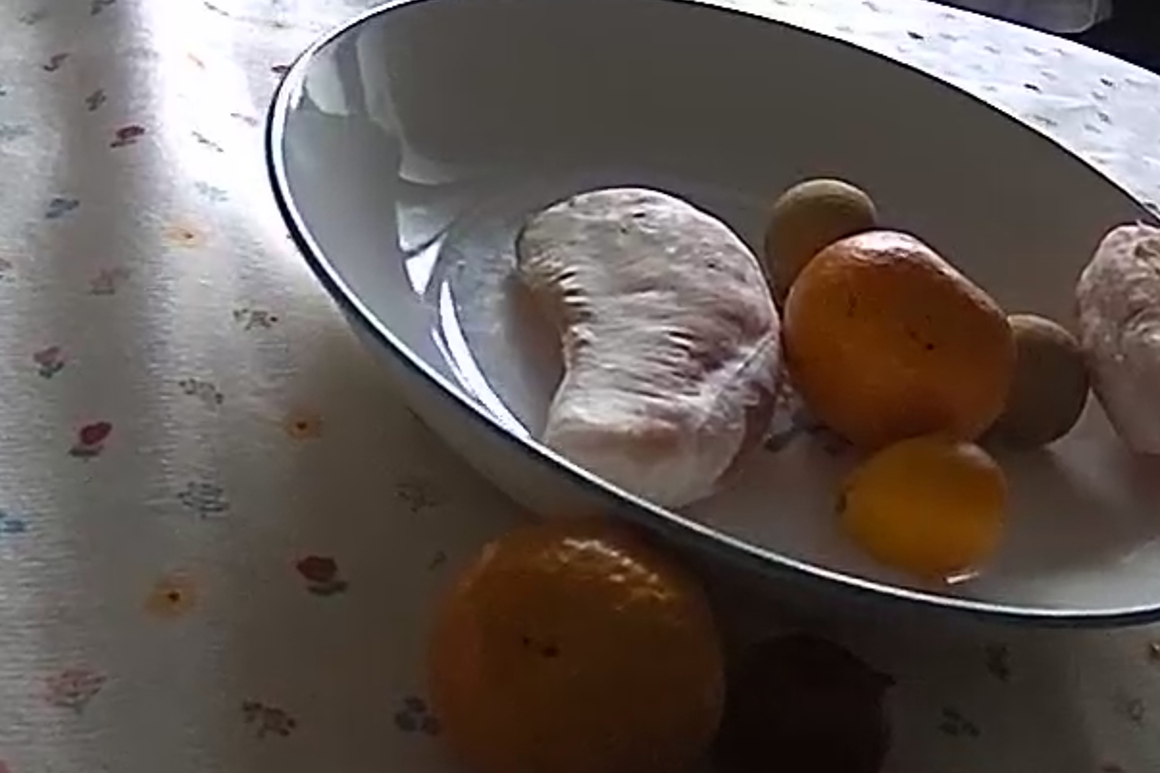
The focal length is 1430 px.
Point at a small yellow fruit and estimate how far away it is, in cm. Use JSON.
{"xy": [932, 500], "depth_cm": 23.8}
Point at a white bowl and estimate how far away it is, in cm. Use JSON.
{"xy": [439, 118], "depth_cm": 28.6}
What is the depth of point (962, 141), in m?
0.336
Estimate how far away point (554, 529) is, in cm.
18.5
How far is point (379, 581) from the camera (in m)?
0.215
